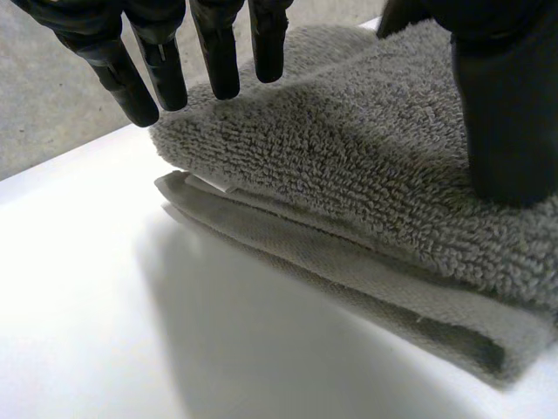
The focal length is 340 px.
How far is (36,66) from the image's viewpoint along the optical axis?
472mm

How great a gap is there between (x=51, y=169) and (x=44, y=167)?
0.132ft

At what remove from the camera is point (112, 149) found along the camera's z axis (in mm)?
448

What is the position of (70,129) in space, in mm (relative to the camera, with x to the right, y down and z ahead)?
(-319, -126, 517)

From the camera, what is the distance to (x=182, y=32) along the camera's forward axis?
0.554 m

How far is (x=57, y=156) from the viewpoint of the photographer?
1.678 ft

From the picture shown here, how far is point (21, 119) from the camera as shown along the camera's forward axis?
18.97 inches

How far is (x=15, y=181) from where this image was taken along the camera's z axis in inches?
18.16

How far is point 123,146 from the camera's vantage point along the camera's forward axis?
44.8 cm

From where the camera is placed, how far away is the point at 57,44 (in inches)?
18.77

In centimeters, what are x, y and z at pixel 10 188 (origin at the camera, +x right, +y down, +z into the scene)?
(-34.4, -3.1, 43.4)

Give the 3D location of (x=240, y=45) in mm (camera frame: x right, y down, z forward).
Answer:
(-71, -299, 612)

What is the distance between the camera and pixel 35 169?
1.584ft
